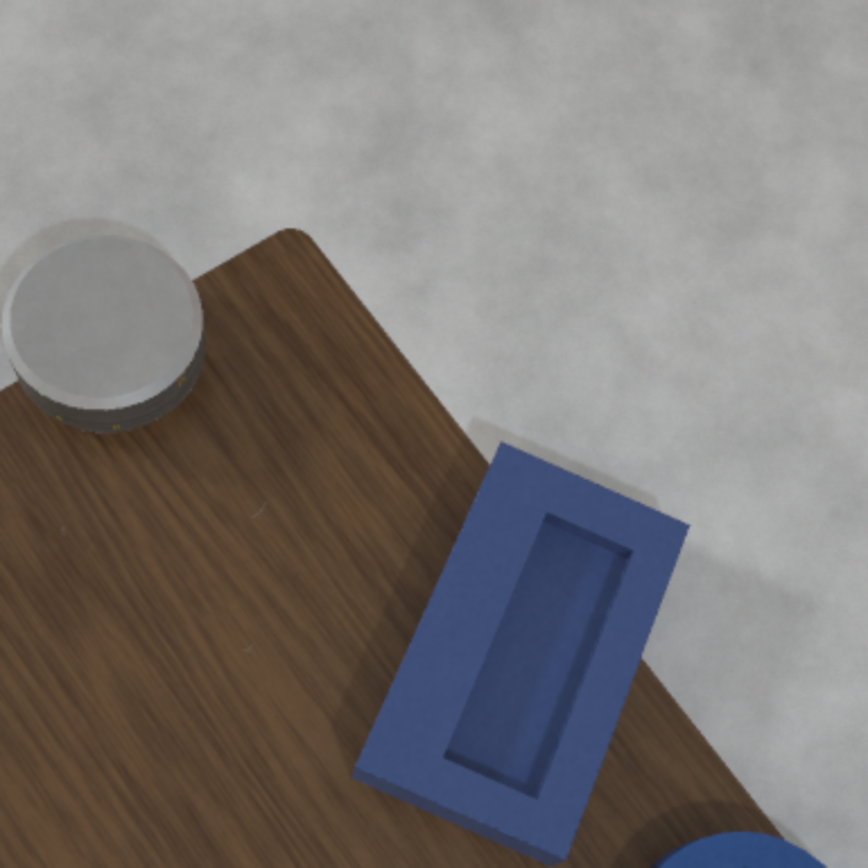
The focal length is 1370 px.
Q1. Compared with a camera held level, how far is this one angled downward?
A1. 68 degrees

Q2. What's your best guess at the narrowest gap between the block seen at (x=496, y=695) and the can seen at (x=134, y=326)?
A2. 5.4 inches

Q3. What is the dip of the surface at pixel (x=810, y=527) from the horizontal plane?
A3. 0 degrees

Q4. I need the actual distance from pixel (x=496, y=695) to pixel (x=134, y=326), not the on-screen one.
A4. 8.8 inches

